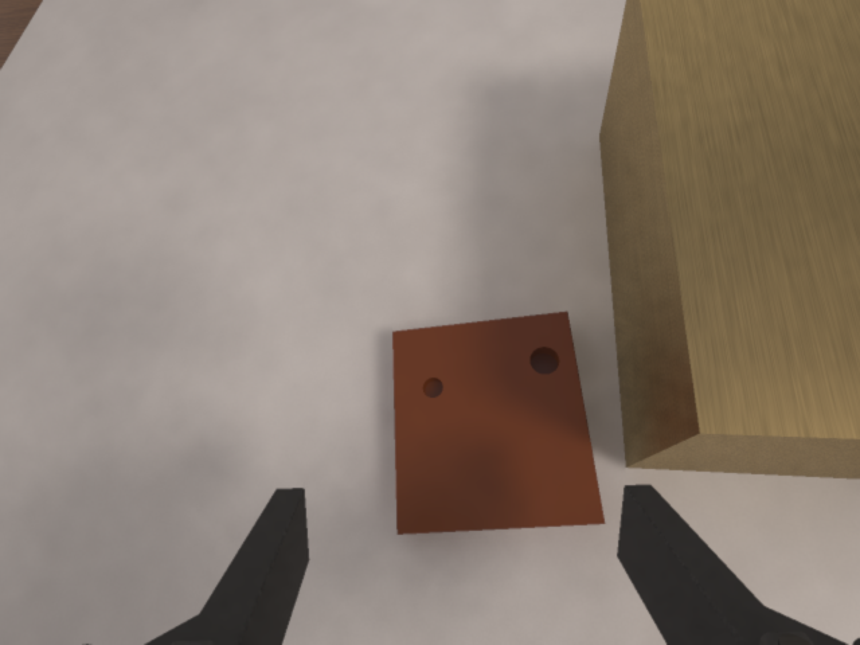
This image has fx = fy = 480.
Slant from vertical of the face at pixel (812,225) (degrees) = 90 deg
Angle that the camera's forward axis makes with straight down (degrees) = 24 deg
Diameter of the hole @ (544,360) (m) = 0.01 m
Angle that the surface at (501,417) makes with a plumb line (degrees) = 90 deg
